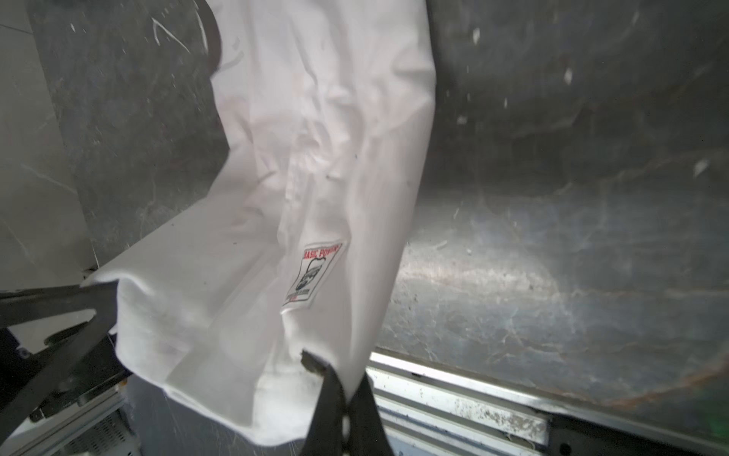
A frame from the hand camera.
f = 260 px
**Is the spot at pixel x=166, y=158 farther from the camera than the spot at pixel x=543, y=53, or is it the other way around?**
The spot at pixel x=166, y=158.

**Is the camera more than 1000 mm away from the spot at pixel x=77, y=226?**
No.

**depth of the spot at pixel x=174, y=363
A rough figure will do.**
141 mm.

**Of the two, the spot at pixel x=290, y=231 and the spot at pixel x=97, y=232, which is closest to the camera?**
The spot at pixel x=290, y=231.

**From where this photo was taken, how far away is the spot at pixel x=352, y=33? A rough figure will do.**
187 mm.

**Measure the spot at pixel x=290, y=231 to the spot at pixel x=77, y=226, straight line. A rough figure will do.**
646 mm.

